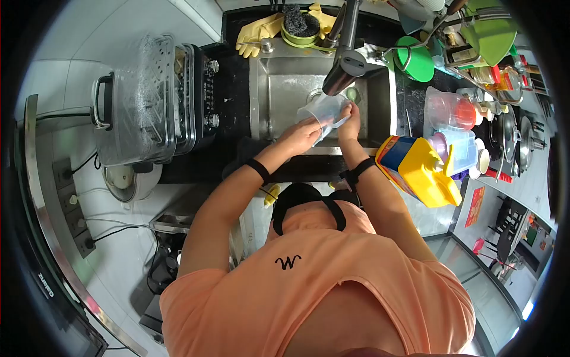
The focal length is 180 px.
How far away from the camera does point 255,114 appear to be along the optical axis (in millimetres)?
547

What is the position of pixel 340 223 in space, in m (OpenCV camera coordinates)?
(0.132, 0.103, 0.401)

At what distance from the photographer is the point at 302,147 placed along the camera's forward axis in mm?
445

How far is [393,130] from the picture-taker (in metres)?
0.54

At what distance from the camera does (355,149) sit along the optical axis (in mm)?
418

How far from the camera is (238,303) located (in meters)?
0.17

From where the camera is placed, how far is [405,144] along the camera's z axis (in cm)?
40.7

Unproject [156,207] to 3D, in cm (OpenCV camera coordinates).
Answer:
(-67.5, 15.1, 77.7)

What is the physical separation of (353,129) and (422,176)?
0.22 meters

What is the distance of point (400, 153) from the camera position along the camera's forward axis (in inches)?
16.22

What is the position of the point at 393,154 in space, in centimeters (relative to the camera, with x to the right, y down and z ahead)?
(30.9, -7.0, 44.7)

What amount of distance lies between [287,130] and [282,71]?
0.38 metres

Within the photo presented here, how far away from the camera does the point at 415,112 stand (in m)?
0.52

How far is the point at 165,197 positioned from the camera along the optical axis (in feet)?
2.95

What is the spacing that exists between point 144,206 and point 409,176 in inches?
41.59

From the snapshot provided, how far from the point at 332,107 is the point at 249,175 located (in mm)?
320

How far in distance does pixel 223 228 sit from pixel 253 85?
42.9 cm

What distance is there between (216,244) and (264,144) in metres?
0.37
